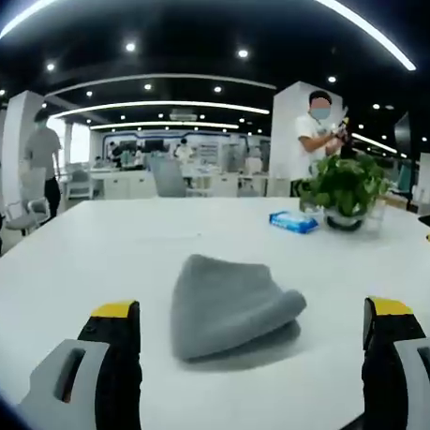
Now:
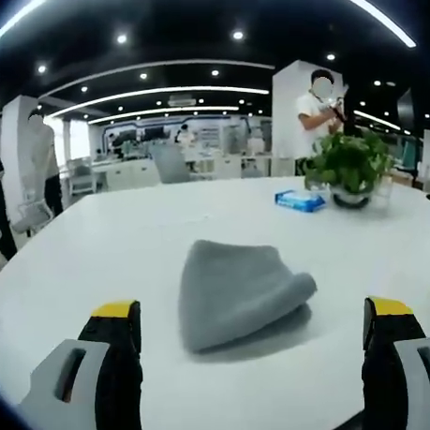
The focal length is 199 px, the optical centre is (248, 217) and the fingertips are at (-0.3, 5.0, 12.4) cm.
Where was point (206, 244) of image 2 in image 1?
[201, 259]
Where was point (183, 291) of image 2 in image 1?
[176, 302]
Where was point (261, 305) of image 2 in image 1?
[251, 320]
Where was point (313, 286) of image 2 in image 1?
[303, 303]
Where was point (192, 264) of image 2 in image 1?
[186, 276]
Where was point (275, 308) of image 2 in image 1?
[264, 323]
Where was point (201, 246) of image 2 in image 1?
[196, 260]
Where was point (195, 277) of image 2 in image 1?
[188, 289]
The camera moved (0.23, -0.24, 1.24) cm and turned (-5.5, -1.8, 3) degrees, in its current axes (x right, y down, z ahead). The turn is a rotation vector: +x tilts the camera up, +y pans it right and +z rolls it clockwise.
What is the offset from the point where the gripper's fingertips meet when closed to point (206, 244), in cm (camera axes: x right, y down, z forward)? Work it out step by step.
In image 1: (201, 259)
Lens distortion: small
Without the rotation = (201, 259) rotated by (5.5, 1.8, -3) degrees = (210, 241)
Parallax in x = 210 - 206 = 4 px, too small to triangulate
Estimated depth ≈ 31.8 cm
Right of the camera ≈ -6.8 cm
Down from the camera ≈ 4.5 cm
From the fingertips = (right, down, depth) - fingertips = (-6.8, 4.5, 31.8) - (-0.3, 5.0, 12.4) = (-6.5, -0.5, 19.4) cm
Between the fingers? no
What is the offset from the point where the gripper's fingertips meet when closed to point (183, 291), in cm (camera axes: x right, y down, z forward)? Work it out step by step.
In image 1: (176, 302)
Lens distortion: too large to triangulate
Estimated depth ≈ 25.7 cm
Right of the camera ≈ -9.2 cm
Down from the camera ≈ 10.6 cm
From the fingertips = (right, down, depth) - fingertips = (-9.2, 10.6, 25.7) - (-0.3, 5.0, 12.4) = (-8.9, 5.6, 13.3) cm
Between the fingers? no
